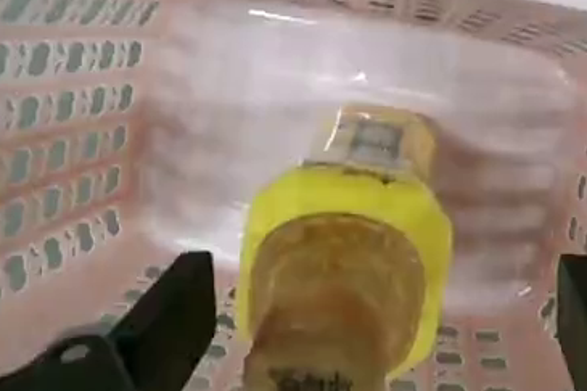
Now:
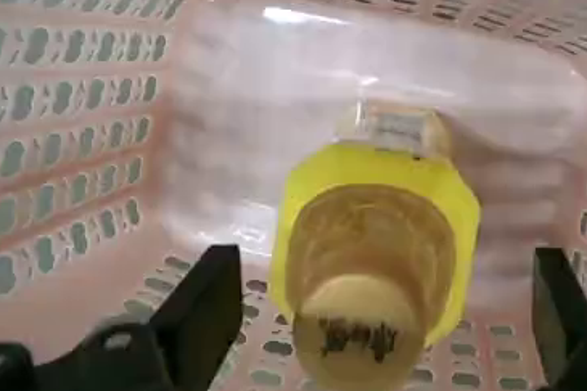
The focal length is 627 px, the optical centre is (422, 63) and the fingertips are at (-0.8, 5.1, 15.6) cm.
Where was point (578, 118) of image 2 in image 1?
[566, 119]
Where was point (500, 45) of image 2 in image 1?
[485, 46]
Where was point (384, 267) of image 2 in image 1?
[341, 310]
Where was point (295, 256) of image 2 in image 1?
[256, 289]
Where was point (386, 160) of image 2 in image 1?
[352, 185]
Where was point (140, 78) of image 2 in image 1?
[115, 86]
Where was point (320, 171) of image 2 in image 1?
[284, 197]
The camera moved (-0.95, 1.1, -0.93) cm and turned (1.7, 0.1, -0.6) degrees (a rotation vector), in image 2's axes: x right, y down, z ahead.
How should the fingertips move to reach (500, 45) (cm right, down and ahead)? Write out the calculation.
Same point in image 1: (485, 46)
Lens distortion: small
Without the rotation = (485, 46) rotated by (-1.7, -0.1, 0.6) degrees = (484, 65)
Parallax in y = 65 − 45 = 20 px
Pixels from centre = 65 − 63 = 2 px
Depth = (focal length × move down − pixels from centre × move ahead) / parallax = (627 × 1.1 − 2 × (-0.93)) / 20 = (689.7 − (-1.86)) / 20 = 691.56 / 20 = 34.6 cm
Right of the camera = (x − centre x) × depth / focal length = (500 − 422) × 34.6 / 627 = 4.3 cm
Down from the camera = (y − centre y) × depth / focal length = (45 − 63) × 34.6 / 627 = -1.0 cm
Offset = (right, down, depth) − fingertips = (4.3, -1.0, 34.6) − (-0.8, 5.1, 15.6) = (5.1, -6.1, 19.0) cm
Between the fingers? no
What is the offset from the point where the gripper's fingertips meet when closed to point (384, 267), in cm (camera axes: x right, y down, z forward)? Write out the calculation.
Same point in image 1: (341, 310)
Lens distortion: small
Without the rotation = (341, 310) rotated by (-1.7, -0.1, 0.6) degrees = (336, 331)
Parallax in y = 331 − 267 = 64 px
Pixels from centre = 331 − 63 = 268 px
Depth = (focal length × move down − pixels from centre × move ahead) / parallax = (627 × 1.1 − 268 × (-0.93)) / 64 = (689.7 − (-249.24)) / 64 = 938.94 / 64 = 14.7 cm
Right of the camera = (x − centre x) × depth / focal length = (384 − 422) × 14.7 / 627 = -0.9 cm
Down from the camera = (y − centre y) × depth / focal length = (267 − 63) × 14.7 / 627 = 4.8 cm
Offset = (right, down, depth) − fingertips = (-0.9, 4.8, 14.7) − (-0.8, 5.1, 15.6) = (-0.1, -0.3, -0.9) cm
Between the fingers? yes
